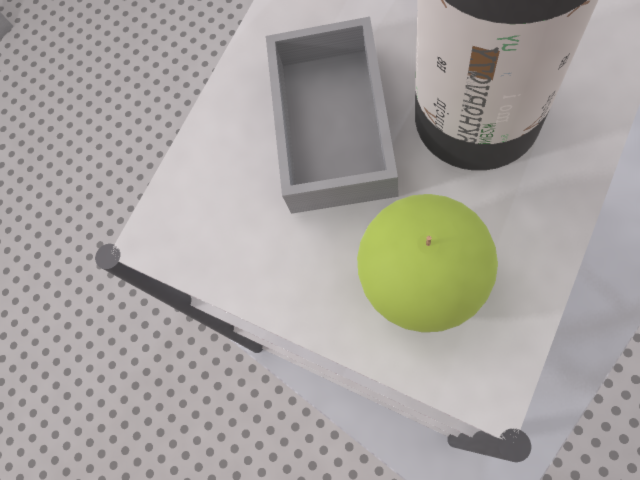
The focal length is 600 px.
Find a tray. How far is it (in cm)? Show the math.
Location: (330, 117)
Edges: (313, 27), (343, 204)
Apparent size = √((343 − 313)² + (204 − 27)²) = 180 px
Actual size ≈ 12.9 cm
Depth = focal length × actual size / apparent size = 600 × 12.9 / 180 = 43.0 cm
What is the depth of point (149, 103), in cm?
200.1
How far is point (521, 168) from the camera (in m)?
0.406
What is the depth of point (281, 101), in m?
0.411
